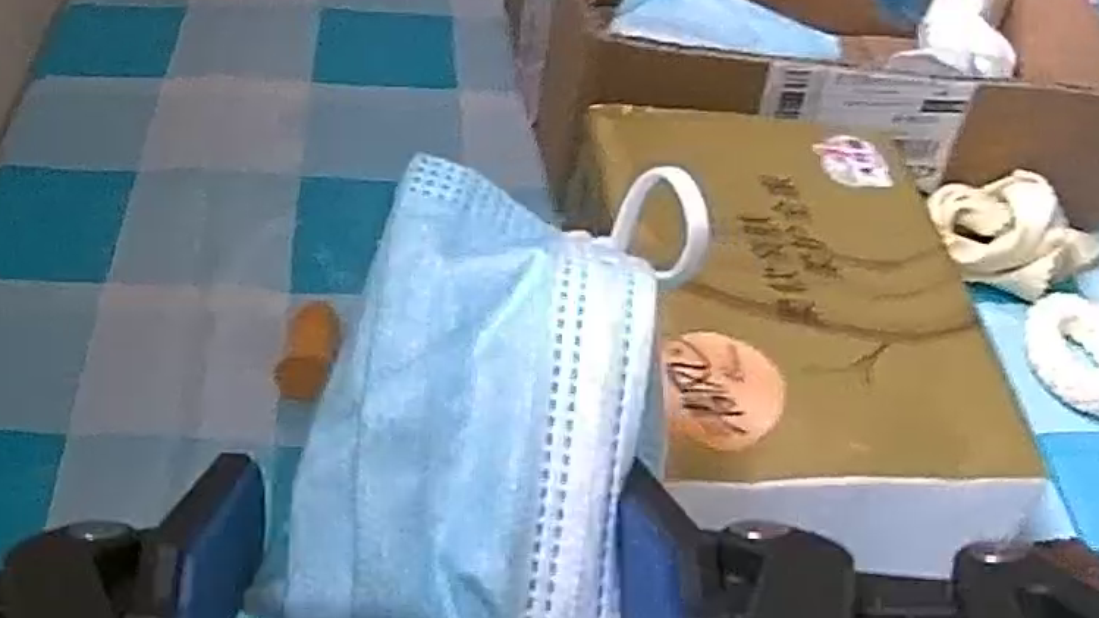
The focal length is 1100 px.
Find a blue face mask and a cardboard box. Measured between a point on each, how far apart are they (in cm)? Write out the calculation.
Blue face mask: pixel (489, 404), depth ≈ 14.2 cm
Cardboard box: pixel (1076, 119), depth ≈ 32.8 cm
Difference in the image plane ≈ 22.1 cm
Depth difference = 32.8 - 14.2 = 18.6 cm
Distance = √(difference in the image plane² + depth difference²) = √(22.1² + 18.6²) = 28.9 cm
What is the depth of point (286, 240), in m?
0.337
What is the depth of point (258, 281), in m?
0.322
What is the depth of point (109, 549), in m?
0.098
